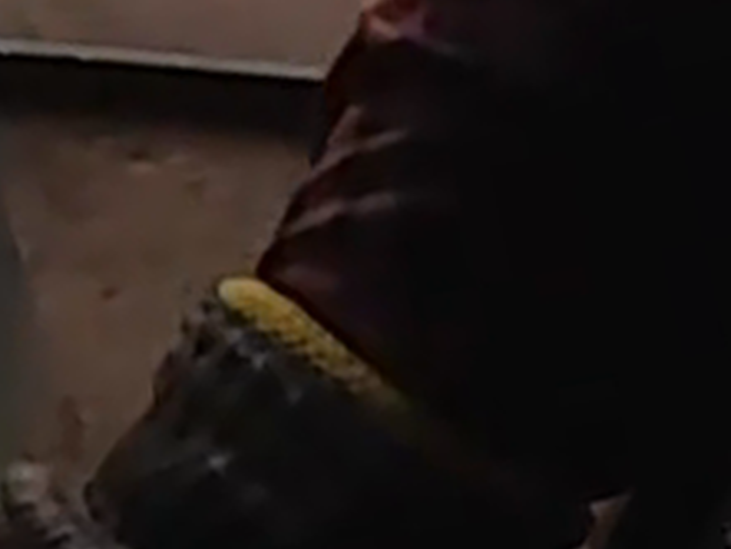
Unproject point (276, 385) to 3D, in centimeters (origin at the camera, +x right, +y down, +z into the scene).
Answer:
(-1.4, 1.7, 34.5)

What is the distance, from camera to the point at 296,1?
1.52 meters

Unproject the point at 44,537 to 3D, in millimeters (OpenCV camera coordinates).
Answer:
(-50, 41, 343)

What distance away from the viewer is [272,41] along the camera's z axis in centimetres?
149.6

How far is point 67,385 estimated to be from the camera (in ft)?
4.58

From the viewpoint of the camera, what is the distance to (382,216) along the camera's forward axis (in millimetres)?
348

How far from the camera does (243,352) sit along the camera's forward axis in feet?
1.14

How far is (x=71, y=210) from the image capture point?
1.43 metres

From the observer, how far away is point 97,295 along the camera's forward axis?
4.648ft

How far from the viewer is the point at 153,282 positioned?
142.2 cm

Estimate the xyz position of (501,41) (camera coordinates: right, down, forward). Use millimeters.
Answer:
(21, -36, 342)

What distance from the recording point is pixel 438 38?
1.156ft
